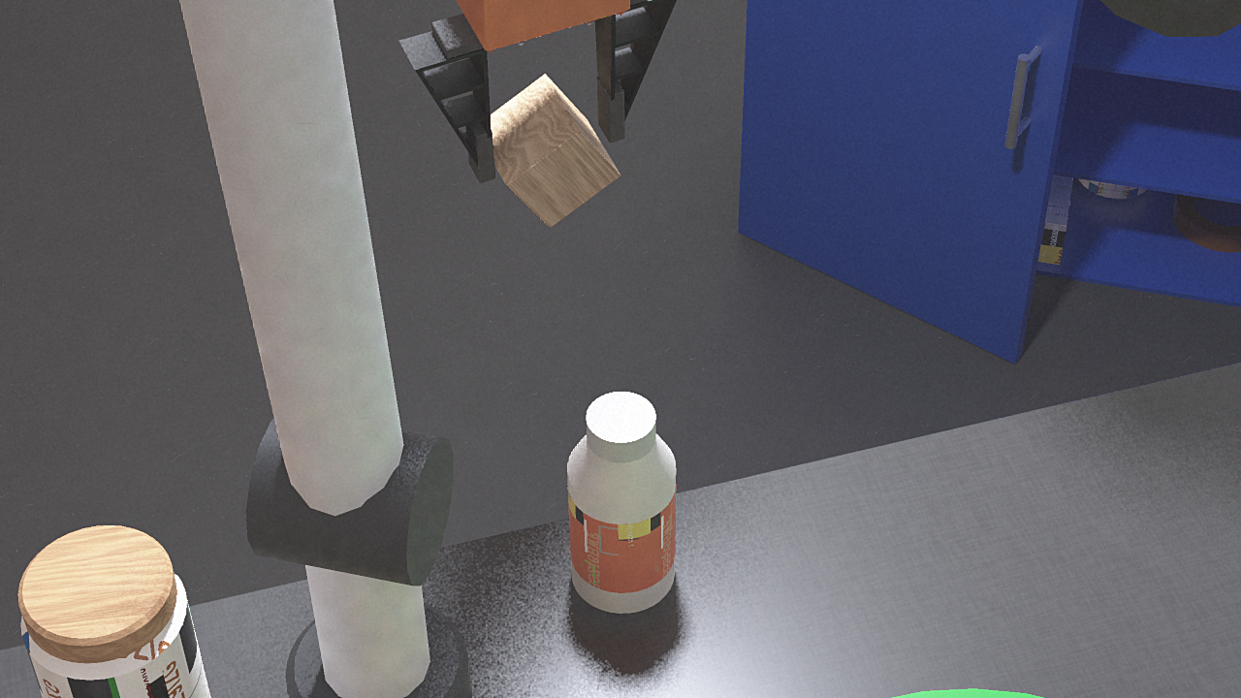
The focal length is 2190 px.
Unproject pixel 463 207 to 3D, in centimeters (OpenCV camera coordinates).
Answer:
(-17.5, -15.8, 244.9)

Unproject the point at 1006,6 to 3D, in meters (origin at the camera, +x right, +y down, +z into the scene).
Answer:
(0.352, -0.312, 1.990)

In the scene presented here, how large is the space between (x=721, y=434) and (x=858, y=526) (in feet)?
3.845

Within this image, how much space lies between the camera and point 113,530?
85.7 centimetres

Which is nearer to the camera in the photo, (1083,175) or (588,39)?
(1083,175)

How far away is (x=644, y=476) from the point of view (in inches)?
37.14

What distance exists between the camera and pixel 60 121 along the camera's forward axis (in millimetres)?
2562

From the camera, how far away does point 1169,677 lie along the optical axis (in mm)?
970

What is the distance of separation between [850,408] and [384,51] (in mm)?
791

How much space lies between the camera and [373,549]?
0.832 m

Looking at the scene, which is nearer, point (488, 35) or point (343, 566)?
point (343, 566)

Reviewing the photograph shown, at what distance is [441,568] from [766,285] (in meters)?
1.372

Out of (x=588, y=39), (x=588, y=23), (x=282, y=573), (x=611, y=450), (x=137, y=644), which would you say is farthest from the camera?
(x=588, y=39)

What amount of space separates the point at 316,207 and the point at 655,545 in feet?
1.030

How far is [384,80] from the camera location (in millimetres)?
2610

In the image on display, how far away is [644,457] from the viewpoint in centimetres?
94.2

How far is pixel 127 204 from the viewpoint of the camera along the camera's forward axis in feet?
8.066
